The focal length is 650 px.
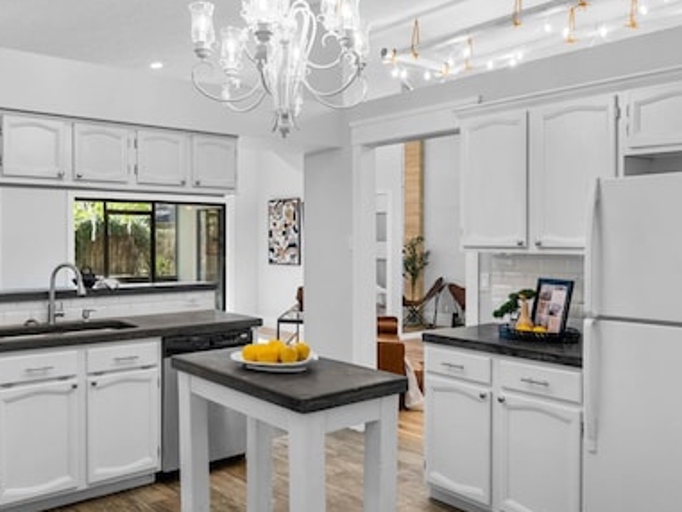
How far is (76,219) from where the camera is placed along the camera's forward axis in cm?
858

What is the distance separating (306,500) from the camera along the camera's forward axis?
7.22 ft

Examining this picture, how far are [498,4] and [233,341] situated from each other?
3048mm

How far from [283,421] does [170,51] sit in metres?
4.07

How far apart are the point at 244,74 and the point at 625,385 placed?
15.6 feet

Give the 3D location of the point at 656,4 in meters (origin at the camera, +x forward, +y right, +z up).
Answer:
(4.39, 2.08, 1.66)

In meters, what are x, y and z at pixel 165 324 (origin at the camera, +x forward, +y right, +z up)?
(3.91, -1.07, -0.42)

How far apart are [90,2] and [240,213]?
250 inches

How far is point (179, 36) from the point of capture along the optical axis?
16.5ft

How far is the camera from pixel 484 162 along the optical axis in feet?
12.3

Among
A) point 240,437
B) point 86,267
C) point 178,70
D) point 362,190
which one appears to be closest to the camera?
point 240,437

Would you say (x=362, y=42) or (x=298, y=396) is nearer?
(x=298, y=396)

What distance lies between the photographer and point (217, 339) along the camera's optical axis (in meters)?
4.04

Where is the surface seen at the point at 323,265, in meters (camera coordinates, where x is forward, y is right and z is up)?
(5.16, -0.15, -0.08)

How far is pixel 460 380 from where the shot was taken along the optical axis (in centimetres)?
342

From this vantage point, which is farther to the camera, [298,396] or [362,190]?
[362,190]

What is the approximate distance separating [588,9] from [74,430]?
4481 millimetres

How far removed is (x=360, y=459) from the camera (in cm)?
429

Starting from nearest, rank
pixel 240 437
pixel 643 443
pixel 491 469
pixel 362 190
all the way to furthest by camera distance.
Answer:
pixel 643 443, pixel 491 469, pixel 240 437, pixel 362 190

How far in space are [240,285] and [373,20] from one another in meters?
6.37

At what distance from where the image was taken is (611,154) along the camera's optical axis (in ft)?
10.7

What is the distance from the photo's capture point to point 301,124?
15.6 ft
